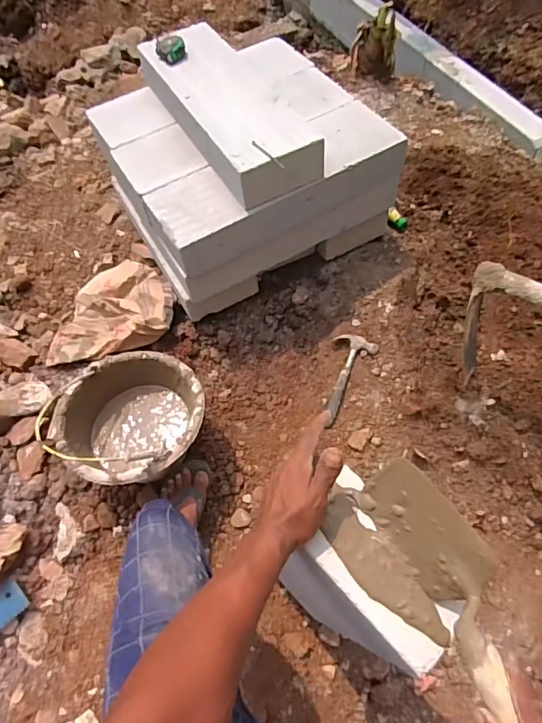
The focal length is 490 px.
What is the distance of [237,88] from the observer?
1.152 metres

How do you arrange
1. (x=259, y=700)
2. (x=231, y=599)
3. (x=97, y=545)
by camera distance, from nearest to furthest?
(x=231, y=599)
(x=259, y=700)
(x=97, y=545)

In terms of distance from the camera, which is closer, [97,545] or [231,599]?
[231,599]

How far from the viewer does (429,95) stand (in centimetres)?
187.2

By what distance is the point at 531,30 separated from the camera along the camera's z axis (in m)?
2.148

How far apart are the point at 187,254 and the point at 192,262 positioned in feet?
0.090

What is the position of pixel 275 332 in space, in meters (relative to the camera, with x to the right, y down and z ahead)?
(0.012, -0.081, 1.348)

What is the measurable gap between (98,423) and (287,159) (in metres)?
0.727

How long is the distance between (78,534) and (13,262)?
0.914 m

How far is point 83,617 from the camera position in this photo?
1.080 meters

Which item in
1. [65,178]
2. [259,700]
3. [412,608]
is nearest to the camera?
[412,608]

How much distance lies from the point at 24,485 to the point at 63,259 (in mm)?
723

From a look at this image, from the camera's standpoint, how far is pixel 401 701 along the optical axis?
110.1cm

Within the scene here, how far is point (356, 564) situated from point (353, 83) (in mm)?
1812

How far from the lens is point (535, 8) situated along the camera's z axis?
2193mm

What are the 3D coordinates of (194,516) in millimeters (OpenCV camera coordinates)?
(-165, 333, 1052)

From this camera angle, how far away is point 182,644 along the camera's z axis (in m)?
0.365

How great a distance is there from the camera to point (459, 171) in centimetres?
161.6

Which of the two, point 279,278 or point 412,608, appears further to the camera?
point 279,278

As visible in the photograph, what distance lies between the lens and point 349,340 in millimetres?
1296

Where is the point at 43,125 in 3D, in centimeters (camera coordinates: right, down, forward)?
(-92.5, -95.7, 198.9)

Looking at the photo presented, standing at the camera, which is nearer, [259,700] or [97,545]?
[259,700]

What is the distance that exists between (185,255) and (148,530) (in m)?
0.646
